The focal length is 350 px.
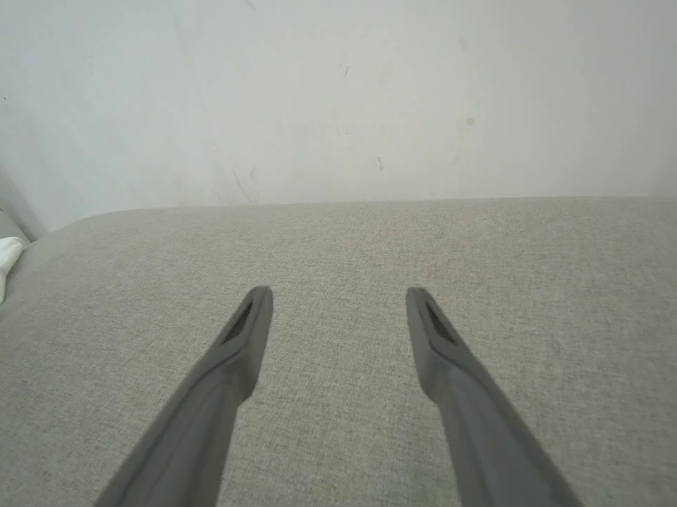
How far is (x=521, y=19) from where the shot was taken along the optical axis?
1.188 feet

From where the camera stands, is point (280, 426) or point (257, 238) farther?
point (257, 238)

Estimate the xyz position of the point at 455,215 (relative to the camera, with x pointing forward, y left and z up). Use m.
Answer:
(0.317, -0.107, 0.035)

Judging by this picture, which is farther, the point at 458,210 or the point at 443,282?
the point at 458,210

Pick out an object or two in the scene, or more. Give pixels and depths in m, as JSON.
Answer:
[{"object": "pale wall", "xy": [343, 92], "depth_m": 0.476}]

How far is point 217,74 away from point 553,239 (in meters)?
0.505

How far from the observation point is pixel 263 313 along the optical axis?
9.9 cm

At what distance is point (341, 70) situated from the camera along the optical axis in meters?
0.458

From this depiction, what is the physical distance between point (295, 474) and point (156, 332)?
5.96 inches

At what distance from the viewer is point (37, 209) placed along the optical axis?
3.060 feet

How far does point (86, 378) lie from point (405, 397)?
0.202 metres

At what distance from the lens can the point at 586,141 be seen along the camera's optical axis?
1.348ft

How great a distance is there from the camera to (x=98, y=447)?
0.179 meters

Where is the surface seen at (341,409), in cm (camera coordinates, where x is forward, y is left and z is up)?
(16.9, -0.1, -7.6)

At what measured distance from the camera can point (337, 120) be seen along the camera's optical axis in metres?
0.502

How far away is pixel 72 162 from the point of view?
2.488 ft

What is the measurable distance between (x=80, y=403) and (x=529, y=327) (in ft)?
0.868

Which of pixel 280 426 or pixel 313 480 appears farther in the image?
pixel 280 426
